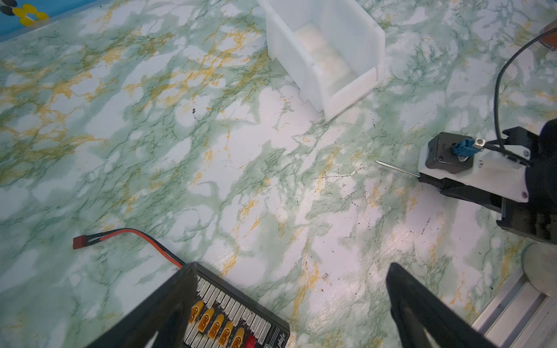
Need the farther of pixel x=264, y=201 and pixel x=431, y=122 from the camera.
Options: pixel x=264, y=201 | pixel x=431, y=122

pixel x=431, y=122

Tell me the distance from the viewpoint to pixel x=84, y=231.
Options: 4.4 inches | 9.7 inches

9.7 inches

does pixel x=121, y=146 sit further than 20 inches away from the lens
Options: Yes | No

No

